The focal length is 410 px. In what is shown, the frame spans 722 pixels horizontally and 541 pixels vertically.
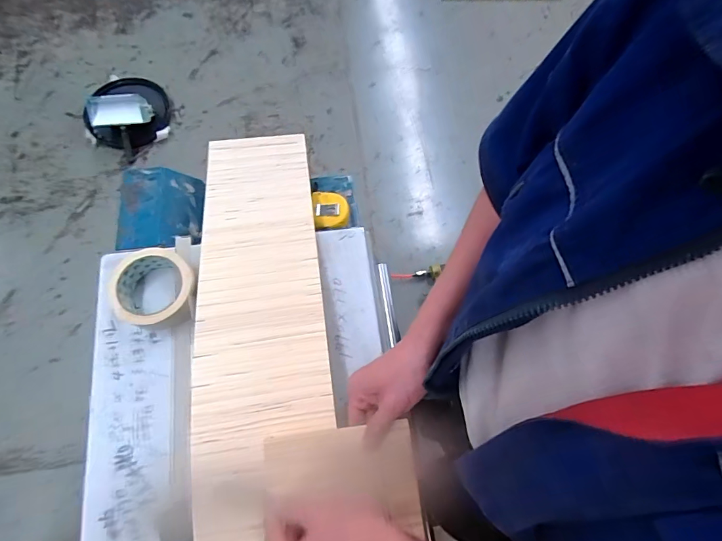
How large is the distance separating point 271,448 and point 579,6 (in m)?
2.50

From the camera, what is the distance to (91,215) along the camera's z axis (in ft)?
5.04

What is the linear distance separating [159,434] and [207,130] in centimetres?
144.2

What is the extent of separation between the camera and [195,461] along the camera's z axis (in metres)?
0.43

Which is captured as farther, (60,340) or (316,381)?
(60,340)

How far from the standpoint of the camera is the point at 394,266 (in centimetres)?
147.8

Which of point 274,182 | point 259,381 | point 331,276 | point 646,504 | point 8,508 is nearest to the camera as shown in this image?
point 646,504

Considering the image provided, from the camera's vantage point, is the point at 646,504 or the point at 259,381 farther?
the point at 259,381

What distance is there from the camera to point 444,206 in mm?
1595

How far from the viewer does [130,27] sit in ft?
6.22

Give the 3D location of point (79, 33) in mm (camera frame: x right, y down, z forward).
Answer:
(-1284, -1078, 1851)

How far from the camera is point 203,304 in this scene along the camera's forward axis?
1.663ft

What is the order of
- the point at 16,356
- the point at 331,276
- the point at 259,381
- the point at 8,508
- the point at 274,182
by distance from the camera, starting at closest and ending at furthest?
the point at 259,381, the point at 331,276, the point at 274,182, the point at 8,508, the point at 16,356

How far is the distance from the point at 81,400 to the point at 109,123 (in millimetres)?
1005

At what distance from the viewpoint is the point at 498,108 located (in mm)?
1780

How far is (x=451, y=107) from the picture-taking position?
1.79 metres

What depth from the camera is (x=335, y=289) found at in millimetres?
557

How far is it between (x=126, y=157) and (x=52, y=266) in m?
0.50

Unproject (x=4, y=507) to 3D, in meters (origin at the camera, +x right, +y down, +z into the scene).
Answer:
(-1.065, 0.708, 1.216)

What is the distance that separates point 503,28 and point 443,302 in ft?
6.77

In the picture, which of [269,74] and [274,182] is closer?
[274,182]

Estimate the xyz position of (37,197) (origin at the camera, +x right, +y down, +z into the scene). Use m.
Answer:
(-1.234, -0.279, 1.548)

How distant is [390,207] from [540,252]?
1388 mm
